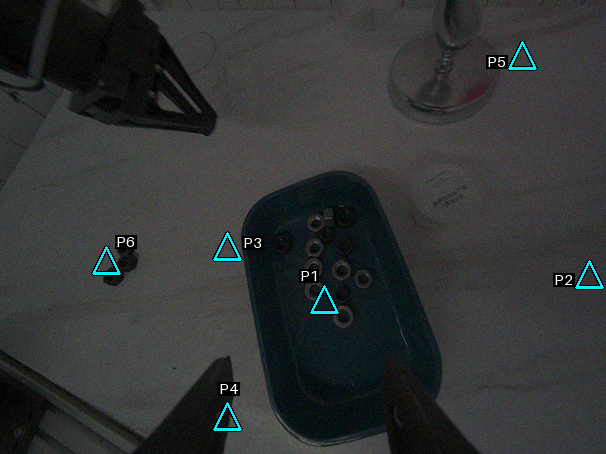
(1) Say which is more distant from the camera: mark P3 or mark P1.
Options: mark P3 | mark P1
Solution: mark P3
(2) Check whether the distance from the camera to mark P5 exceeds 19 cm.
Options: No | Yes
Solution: Yes
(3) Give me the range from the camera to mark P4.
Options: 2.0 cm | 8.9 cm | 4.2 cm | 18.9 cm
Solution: 8.9 cm
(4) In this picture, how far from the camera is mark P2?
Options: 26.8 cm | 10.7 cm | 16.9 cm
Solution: 26.8 cm
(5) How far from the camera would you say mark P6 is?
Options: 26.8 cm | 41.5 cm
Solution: 41.5 cm
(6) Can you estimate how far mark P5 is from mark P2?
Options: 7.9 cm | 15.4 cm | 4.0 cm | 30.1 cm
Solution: 30.1 cm
